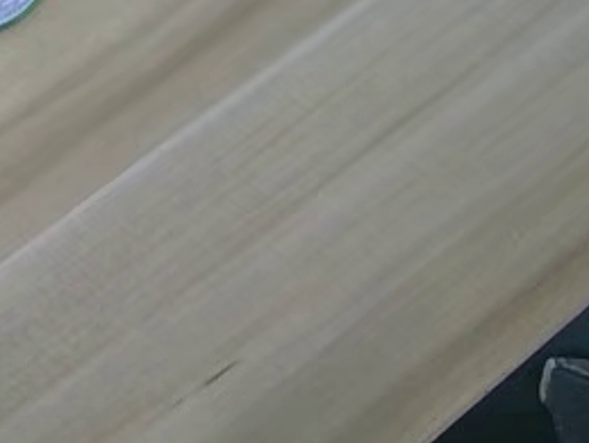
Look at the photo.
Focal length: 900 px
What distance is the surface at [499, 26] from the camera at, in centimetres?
25.4 centimetres

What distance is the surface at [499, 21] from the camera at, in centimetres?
25.4 centimetres

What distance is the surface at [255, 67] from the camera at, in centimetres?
24.2 centimetres

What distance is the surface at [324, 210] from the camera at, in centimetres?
22.8 centimetres

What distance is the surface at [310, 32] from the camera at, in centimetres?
24.8 centimetres

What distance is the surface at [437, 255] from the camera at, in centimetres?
22.7 centimetres

